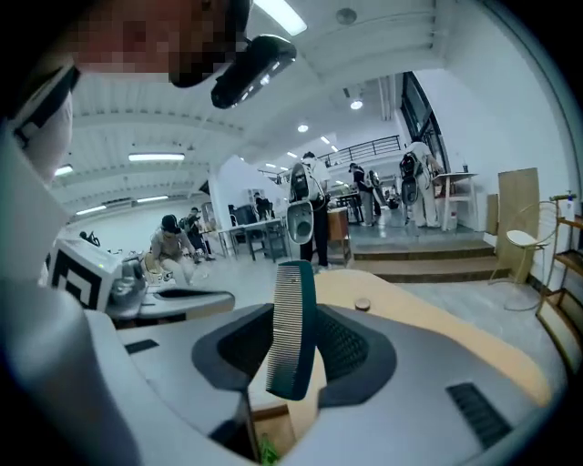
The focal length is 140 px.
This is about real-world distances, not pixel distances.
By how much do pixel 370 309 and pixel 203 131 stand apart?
3549 millimetres

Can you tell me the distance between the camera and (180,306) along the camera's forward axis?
10.0 centimetres

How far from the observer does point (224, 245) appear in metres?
3.66

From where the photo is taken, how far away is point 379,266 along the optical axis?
53.40 inches

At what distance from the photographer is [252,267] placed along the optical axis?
8.024ft

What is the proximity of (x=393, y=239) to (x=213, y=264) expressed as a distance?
142.88 inches

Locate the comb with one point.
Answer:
(294, 331)

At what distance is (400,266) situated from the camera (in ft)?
4.02

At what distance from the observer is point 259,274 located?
6.763 feet

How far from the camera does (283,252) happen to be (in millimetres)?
2729

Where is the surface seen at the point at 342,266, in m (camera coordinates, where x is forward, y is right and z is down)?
(1.735, 0.641, 0.388)

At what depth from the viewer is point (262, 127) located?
7.601ft

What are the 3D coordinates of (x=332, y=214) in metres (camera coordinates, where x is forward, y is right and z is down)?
(1.650, 0.466, -0.277)

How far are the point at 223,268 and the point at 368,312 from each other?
281.2cm

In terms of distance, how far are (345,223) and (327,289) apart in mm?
1371

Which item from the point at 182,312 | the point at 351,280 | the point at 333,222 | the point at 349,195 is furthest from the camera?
the point at 349,195

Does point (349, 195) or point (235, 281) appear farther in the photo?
point (349, 195)

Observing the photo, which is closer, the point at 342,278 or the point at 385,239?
the point at 342,278
